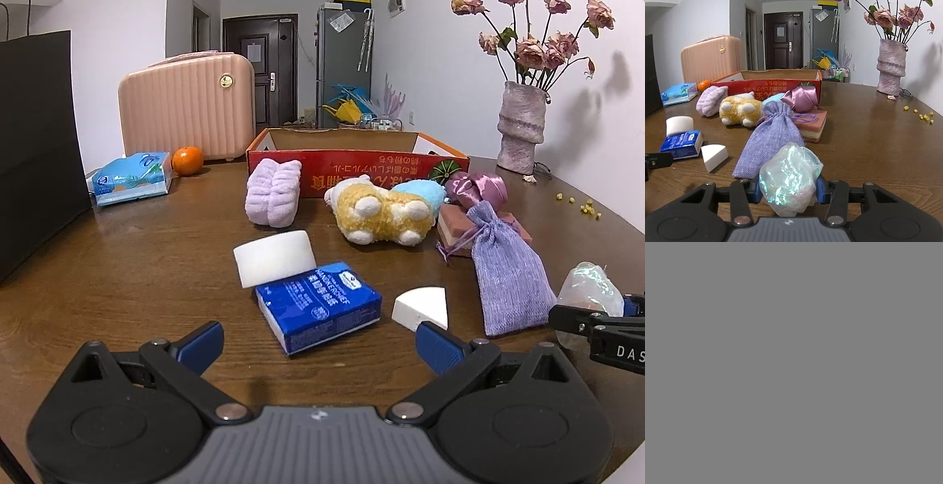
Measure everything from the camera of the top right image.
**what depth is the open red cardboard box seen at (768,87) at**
The distance between the lens and the open red cardboard box seen at (768,87) is 413 millimetres.

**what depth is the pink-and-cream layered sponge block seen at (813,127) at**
The distance between the lens and the pink-and-cream layered sponge block seen at (813,127) is 251 millimetres.

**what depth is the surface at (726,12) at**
The distance between the lens and the surface at (726,12) is 2224 millimetres.

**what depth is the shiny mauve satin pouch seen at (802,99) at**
The distance between the lens and the shiny mauve satin pouch seen at (802,99) is 285 millimetres.

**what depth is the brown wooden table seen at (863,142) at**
The distance between the lens and the brown wooden table seen at (863,142) is 268 millimetres.

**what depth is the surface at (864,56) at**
The distance between the lens and the surface at (864,56) is 1445 millimetres.

